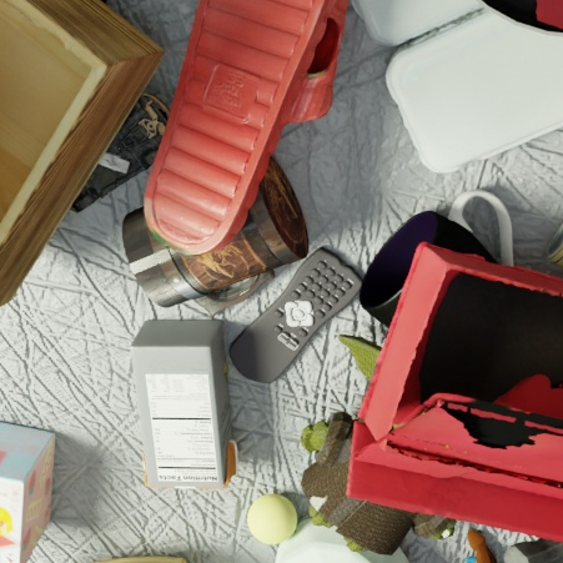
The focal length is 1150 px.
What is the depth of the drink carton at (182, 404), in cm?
88.1
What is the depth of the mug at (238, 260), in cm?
81.4
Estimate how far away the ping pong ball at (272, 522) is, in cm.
92.0
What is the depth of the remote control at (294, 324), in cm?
86.1
